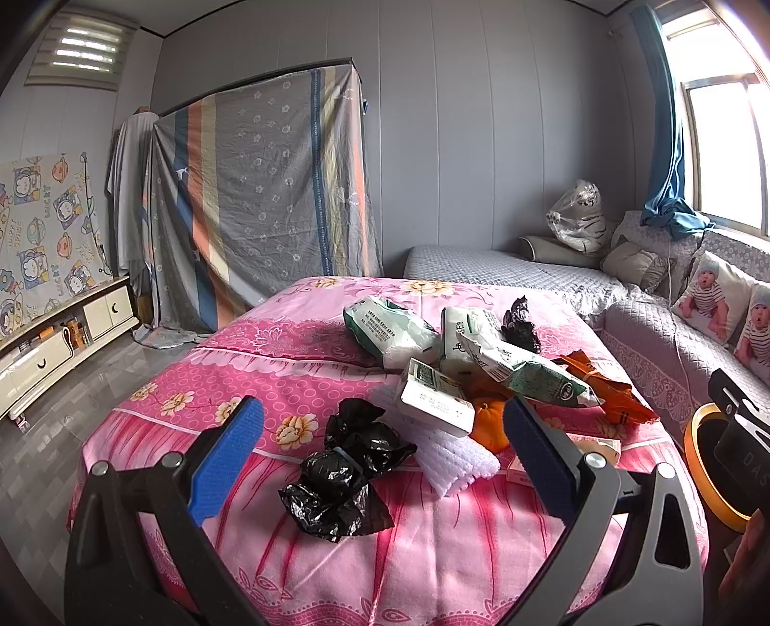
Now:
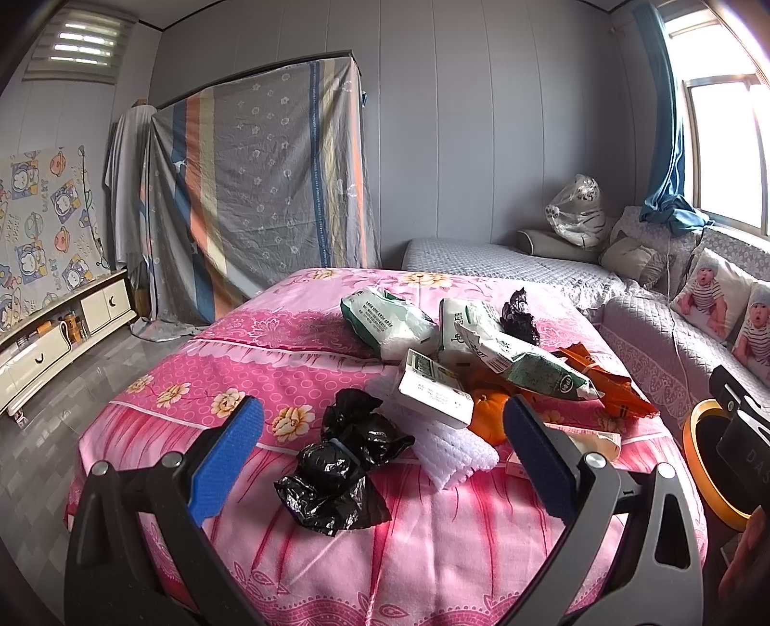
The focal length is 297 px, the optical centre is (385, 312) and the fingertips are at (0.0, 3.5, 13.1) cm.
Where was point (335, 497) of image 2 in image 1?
[338, 505]
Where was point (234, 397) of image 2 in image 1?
[236, 403]
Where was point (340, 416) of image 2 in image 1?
[344, 425]
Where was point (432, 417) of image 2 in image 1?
[434, 426]
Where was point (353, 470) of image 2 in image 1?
[356, 478]
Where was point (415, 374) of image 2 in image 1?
[417, 384]
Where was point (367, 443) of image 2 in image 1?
[370, 451]
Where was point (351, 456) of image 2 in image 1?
[354, 465]
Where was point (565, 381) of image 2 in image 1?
[566, 388]
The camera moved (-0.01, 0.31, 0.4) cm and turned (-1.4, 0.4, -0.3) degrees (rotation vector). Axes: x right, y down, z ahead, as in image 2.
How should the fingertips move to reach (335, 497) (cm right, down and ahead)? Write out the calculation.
Match in image 1: (338, 505)
Lens distortion: too large to triangulate
Depth by eye ≈ 17.7 cm
Right of the camera ≈ -3.5 cm
Down from the camera ≈ 13.0 cm
Offset = (right, down, depth) - fingertips = (-3.5, 13.0, 17.7) - (0.0, 3.5, 13.1) = (-3.5, 9.5, 4.6) cm
If I closed now, would that point be between the fingertips? no
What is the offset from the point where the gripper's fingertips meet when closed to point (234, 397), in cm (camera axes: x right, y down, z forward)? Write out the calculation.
Match in image 1: (236, 403)
Lens distortion: too large to triangulate
Depth by eye ≈ 29.7 cm
Right of the camera ≈ -17.2 cm
Down from the camera ≈ 9.7 cm
Offset = (right, down, depth) - fingertips = (-17.2, 9.7, 29.7) - (0.0, 3.5, 13.1) = (-17.2, 6.2, 16.6) cm
If I closed now, would that point be between the fingertips? no
